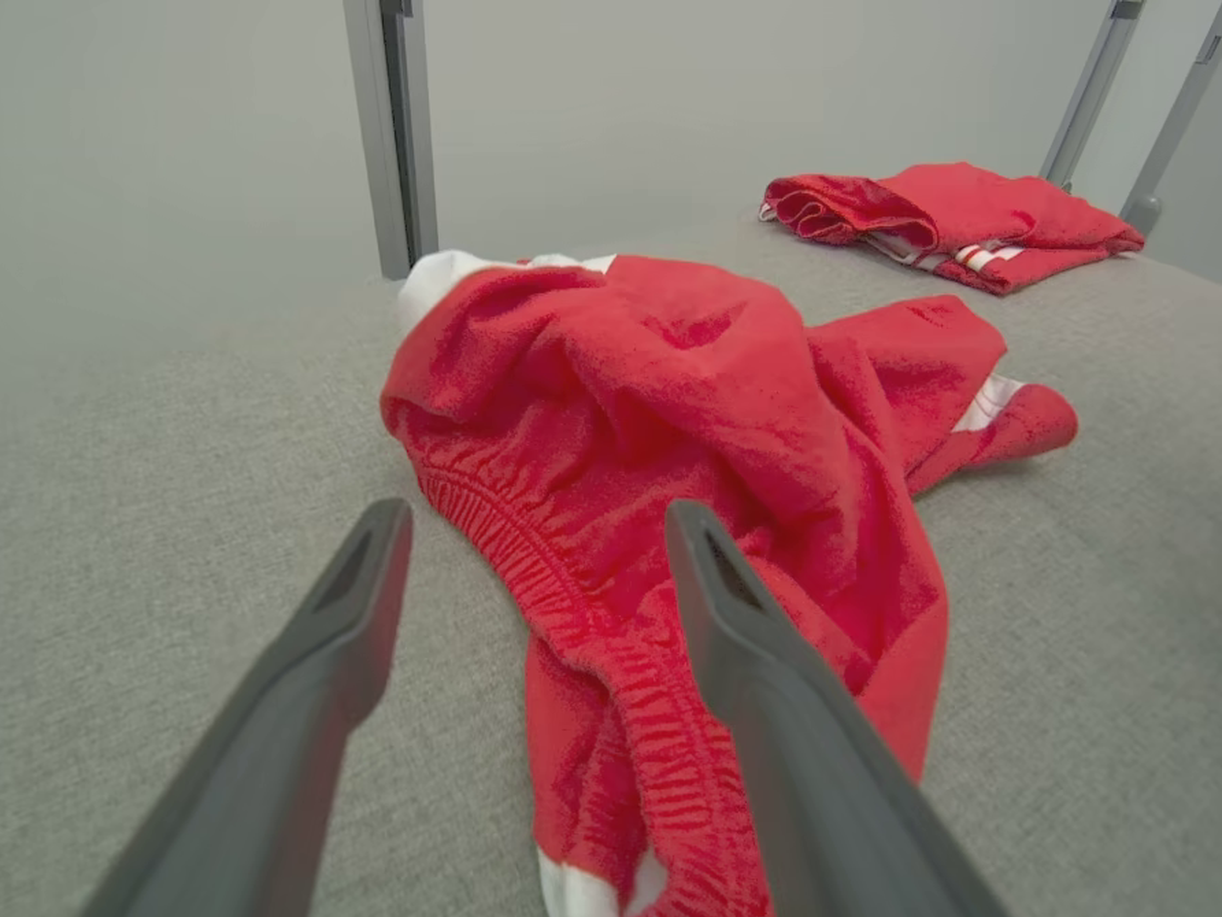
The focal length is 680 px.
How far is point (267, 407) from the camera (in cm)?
27.9
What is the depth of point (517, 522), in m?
0.201
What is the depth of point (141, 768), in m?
0.164
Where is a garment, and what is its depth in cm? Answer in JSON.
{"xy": [995, 230], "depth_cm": 39.4}
